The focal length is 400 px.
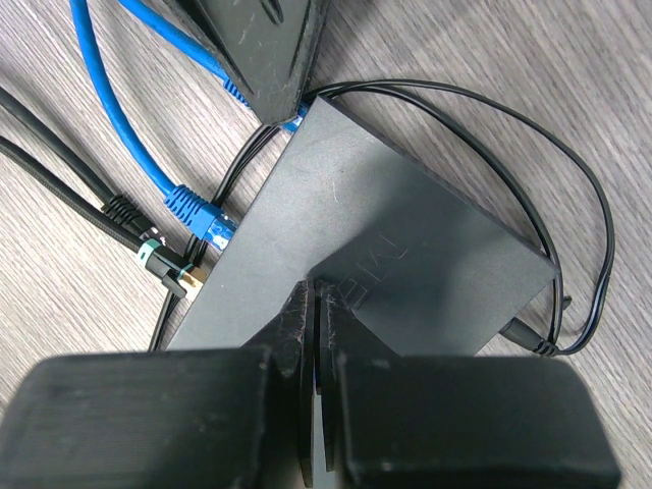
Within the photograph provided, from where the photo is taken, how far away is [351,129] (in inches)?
5.19

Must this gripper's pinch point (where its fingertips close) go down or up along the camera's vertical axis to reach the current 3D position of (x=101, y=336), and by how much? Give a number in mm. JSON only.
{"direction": "down", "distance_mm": 33}

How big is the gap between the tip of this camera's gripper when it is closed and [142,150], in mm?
93

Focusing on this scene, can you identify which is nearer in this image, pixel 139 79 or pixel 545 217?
pixel 545 217

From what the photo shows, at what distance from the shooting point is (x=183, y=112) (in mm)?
170

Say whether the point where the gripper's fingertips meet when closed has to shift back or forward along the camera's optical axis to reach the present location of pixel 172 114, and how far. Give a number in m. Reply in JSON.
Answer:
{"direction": "forward", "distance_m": 0.022}

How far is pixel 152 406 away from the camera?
0.103 feet

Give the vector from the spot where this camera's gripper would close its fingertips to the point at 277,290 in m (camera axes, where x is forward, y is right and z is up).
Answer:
(0.005, -0.016, 0.000)

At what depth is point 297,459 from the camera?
6.9 cm

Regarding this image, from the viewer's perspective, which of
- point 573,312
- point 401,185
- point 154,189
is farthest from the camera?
point 154,189

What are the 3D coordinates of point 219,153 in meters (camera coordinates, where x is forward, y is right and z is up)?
(0.171, -0.046, 0.039)

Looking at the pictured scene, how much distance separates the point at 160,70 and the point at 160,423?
0.17m

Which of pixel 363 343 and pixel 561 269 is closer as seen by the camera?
pixel 363 343

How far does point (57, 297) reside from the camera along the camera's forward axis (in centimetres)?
21.7

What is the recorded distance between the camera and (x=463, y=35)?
0.14m

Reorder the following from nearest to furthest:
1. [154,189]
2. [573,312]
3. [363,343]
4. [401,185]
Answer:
[363,343]
[401,185]
[573,312]
[154,189]

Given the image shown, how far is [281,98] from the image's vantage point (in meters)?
0.13

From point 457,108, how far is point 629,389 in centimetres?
13.2

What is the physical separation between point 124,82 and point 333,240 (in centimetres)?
11.7

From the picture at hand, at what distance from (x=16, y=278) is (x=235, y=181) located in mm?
149

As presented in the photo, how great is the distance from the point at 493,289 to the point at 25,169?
210mm

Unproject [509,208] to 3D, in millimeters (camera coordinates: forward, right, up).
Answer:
(151, 69, 14)

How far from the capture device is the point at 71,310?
217 millimetres

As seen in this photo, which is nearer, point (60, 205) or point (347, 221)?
point (347, 221)

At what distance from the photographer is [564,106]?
137 mm

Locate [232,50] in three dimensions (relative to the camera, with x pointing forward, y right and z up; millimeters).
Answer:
(120, -29, 59)
